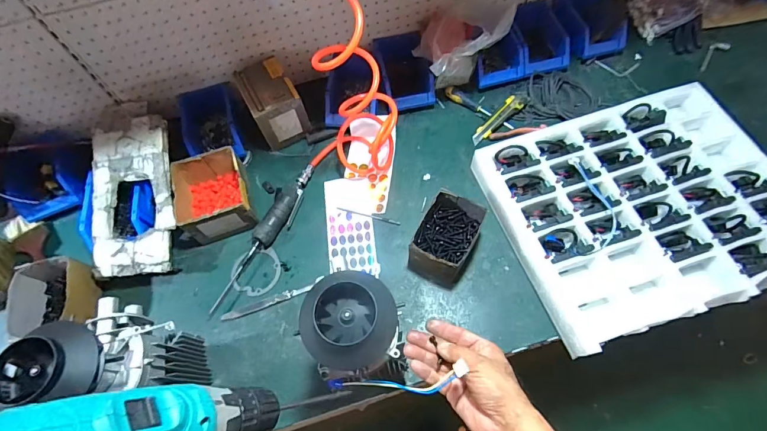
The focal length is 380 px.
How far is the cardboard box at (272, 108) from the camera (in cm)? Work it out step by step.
Opposite edges: (253, 63), (295, 142)
Real size across the view ≈ 20.7 cm
Apparent size = √((295 − 253)² + (142 − 63)²) = 89 px
Distance = focal length × real size ÷ apparent size = 380 × 20.7 ÷ 89 = 88.4 cm
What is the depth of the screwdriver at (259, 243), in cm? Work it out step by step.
Opposite edges: (307, 165), (214, 312)
Real size across the view ≈ 36.4 cm
Apparent size = √((307 − 214)² + (312 − 165)²) = 174 px
Distance = focal length × real size ÷ apparent size = 380 × 36.4 ÷ 174 = 79.5 cm
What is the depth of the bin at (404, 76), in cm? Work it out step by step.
Opposite edges: (392, 35), (417, 108)
Real size across the view ≈ 18.4 cm
Apparent size = √((417 − 392)² + (108 − 35)²) = 77 px
Distance = focal length × real size ÷ apparent size = 380 × 18.4 ÷ 77 = 90.8 cm
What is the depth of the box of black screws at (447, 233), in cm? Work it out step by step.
Opposite edges: (465, 198), (426, 279)
Real size across the view ≈ 17.4 cm
Apparent size = √((465 − 426)² + (279 − 198)²) = 90 px
Distance = focal length × real size ÷ apparent size = 380 × 17.4 ÷ 90 = 73.5 cm
